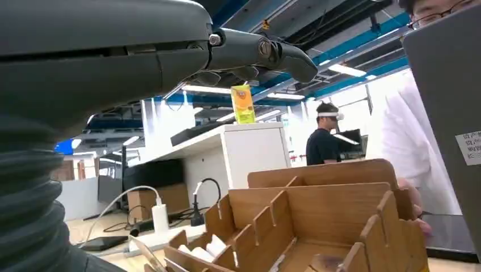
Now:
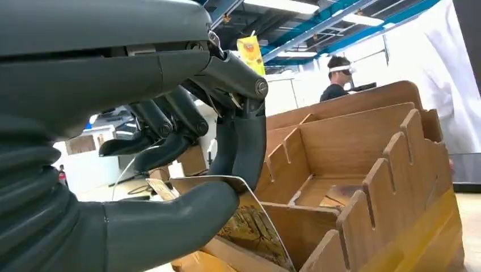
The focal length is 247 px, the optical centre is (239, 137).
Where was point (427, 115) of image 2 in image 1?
[402, 193]
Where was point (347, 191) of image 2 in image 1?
[330, 264]
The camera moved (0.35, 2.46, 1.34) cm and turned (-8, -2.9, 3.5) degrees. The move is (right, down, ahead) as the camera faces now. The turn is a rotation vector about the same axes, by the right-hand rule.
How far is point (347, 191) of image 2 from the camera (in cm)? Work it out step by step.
In image 1: (330, 264)
Lens distortion: small
Corrected for the turn = (330, 264) rotated by (8, 2.9, -3.5) degrees = (345, 219)
Shift in y = 219 − 191 = 28 px
Pixels from centre = 219 − 137 = 82 px
Depth = (focal length × move down − pixels from centre × move ahead) ÷ shift = (247 × 2.46 − 82 × 1.34) ÷ 28 = (607.62 − 109.88) ÷ 28 = 497.74 ÷ 28 = 17.8 cm
